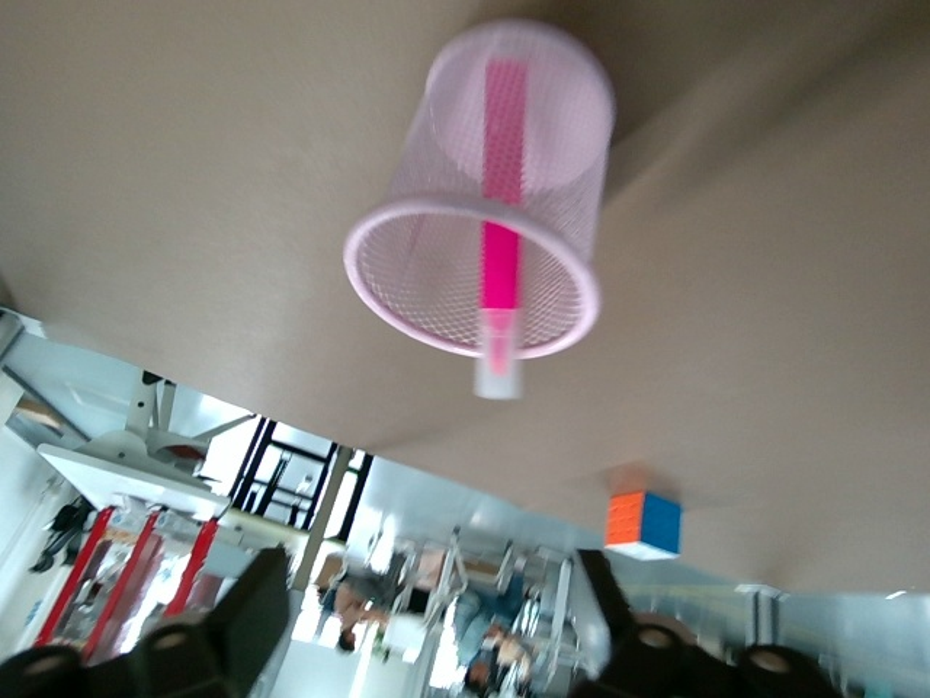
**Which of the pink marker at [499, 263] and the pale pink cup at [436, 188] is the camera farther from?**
pink marker

